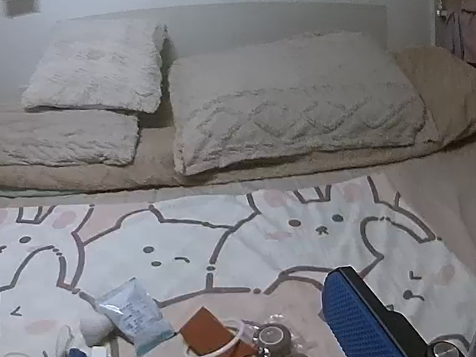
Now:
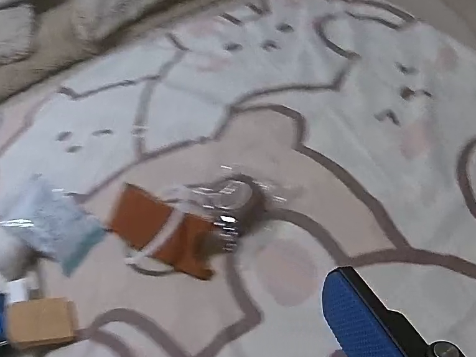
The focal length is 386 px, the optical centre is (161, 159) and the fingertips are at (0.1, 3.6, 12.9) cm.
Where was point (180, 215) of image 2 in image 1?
[235, 340]
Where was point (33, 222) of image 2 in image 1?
[123, 311]
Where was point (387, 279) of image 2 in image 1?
out of view
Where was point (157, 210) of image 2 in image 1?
[221, 332]
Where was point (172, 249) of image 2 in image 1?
out of view
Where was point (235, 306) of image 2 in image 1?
out of view
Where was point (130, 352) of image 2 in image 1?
out of view
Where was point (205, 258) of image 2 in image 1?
out of view
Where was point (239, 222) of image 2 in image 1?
[271, 354]
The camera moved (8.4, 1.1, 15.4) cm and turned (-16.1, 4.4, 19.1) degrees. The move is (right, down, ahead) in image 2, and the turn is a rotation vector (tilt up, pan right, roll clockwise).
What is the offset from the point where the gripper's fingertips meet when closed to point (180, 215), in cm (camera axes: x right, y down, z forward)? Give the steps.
Match in image 1: (235, 340)
Lens distortion: too large to triangulate
Estimated depth ≈ 30.2 cm
Right of the camera = (x - centre x) · depth / focal length = (180 - 161) · 30.2 / 386 = 1.5 cm
Down from the camera = (y - centre y) · depth / focal length = (215 - 159) · 30.2 / 386 = 4.4 cm
From the fingertips = (right, down, depth) - fingertips = (1.5, 4.4, 30.2) - (0.1, 3.6, 12.9) = (1.4, 0.8, 17.3) cm
Between the fingers? no
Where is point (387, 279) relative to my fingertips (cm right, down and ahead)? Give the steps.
Match in image 1: out of view, so can't triangulate
Estimated depth ≈ 22.3 cm
Right of the camera ≈ 15.5 cm
Down from the camera ≈ 8.2 cm
From the fingertips = (right, down, depth) - fingertips = (15.5, 8.2, 22.3) - (0.1, 3.6, 12.9) = (15.4, 4.6, 9.4) cm
Between the fingers? no
